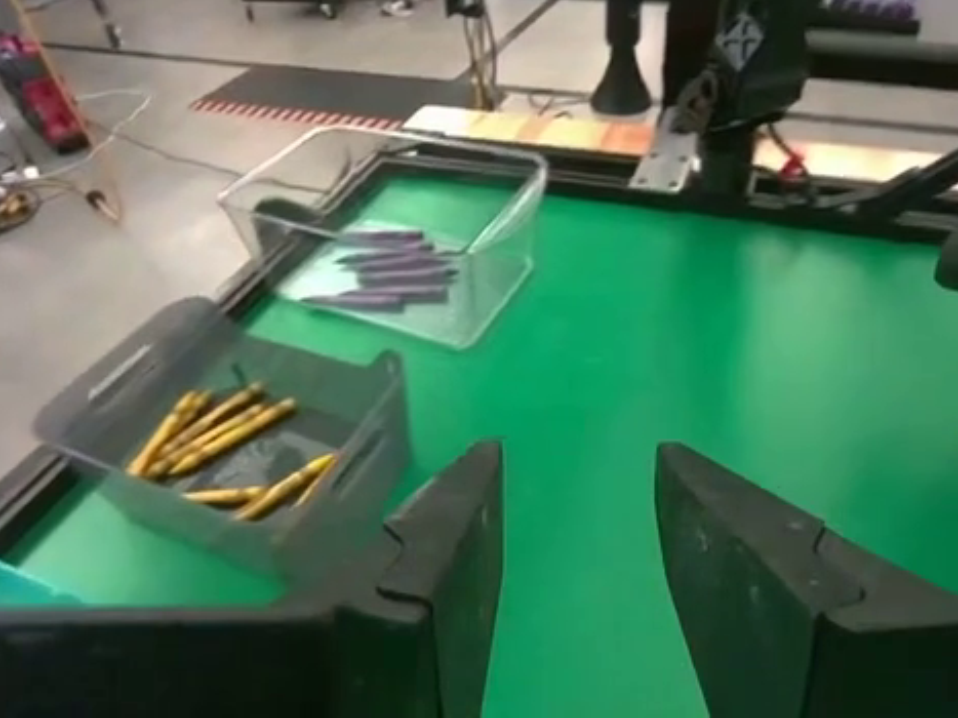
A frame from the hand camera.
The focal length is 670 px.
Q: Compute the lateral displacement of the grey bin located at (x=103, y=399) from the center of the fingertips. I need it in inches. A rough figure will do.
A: left: 11 in
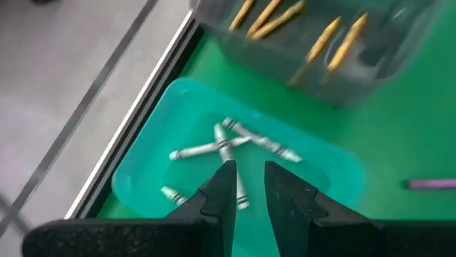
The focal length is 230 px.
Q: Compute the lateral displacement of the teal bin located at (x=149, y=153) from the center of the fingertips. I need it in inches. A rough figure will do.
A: left: 4 in
